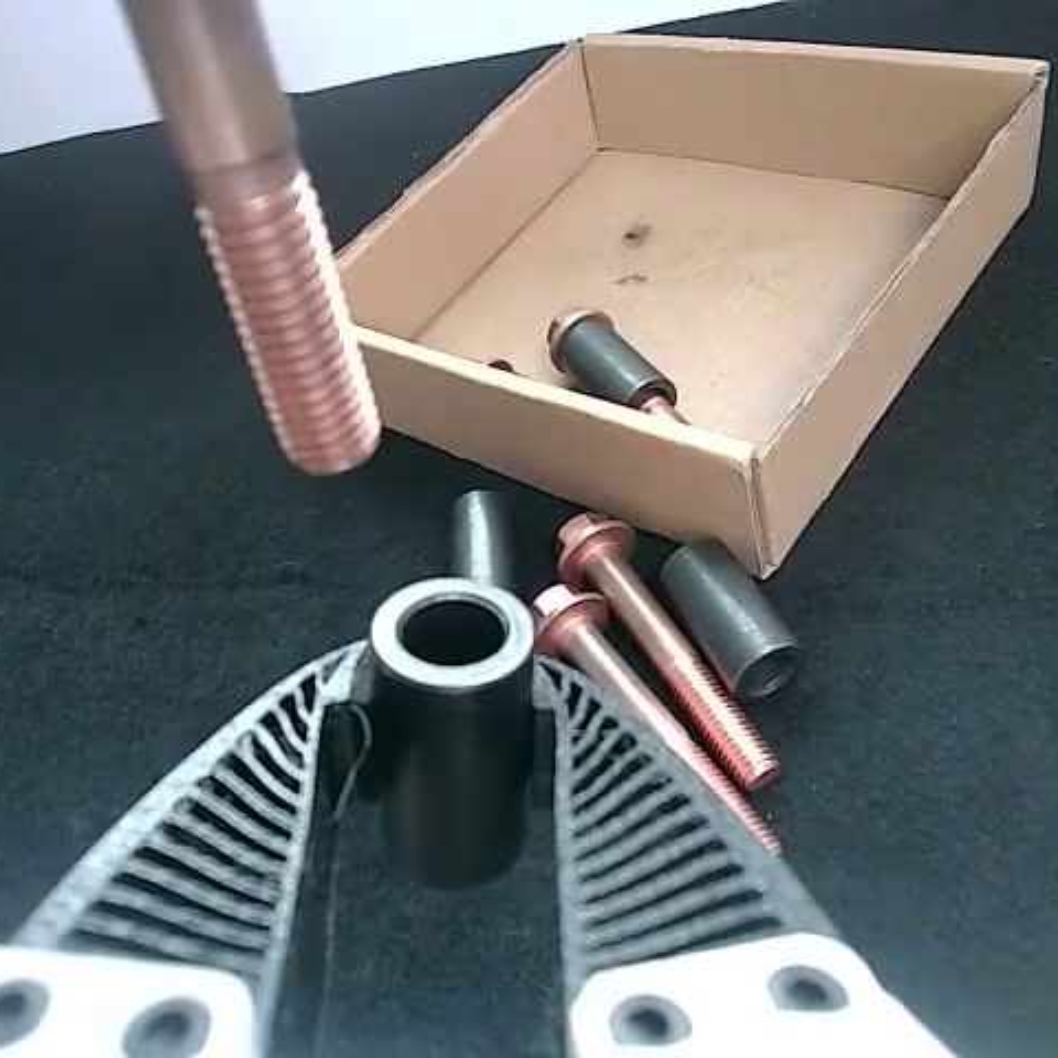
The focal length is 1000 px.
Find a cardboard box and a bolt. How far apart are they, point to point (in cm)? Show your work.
Cardboard box: at (776, 210), depth: about 31.1 cm
Bolt: at (596, 541), depth: about 23.2 cm
Difference across the image: about 12.0 cm
Depth difference = 31.1 - 23.2 = 7.9 cm
Distance = sqrt(difference across the image^2 + depth difference^2) = sqrt(12.0^2 + 7.9^2) = 14.4 cm
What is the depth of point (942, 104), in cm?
27.8
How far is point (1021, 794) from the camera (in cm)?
18.7
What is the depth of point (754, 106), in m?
0.311
